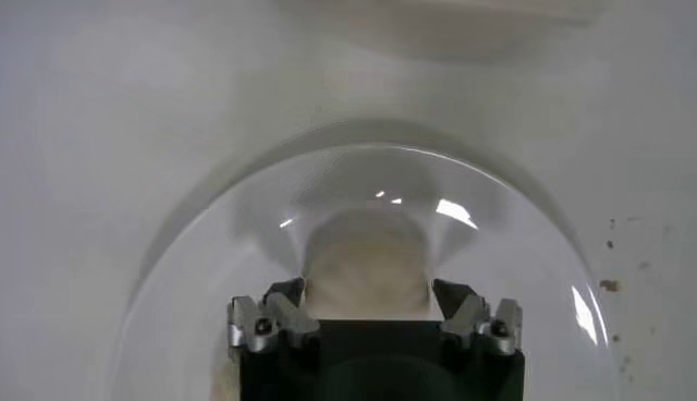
If you stretched a string from the point at (138, 252) straight to the point at (317, 90), how long would it be in cm? Tell me briefly. About 15.9 cm, straight-line.
Find the real distance, not the image one, between the point at (308, 133) and the point at (258, 374). (Unit: cm) Tell me briefly. About 15.7 cm apart.
If I'm looking through this camera, how far away is the point at (317, 90) in cm? Tell me briefly. About 24.3 cm from the camera.
What's the z-distance of the point at (308, 133) from the camera in cm? Tell me briefly. Depth: 24.2 cm.
what depth is the point at (258, 374) at
(Unit: cm) Tell me briefly. 13.0 cm, roughly.
Can you tell how far the point at (64, 154) is from the camera in cm? Tell me briefly. The depth is 23.0 cm.
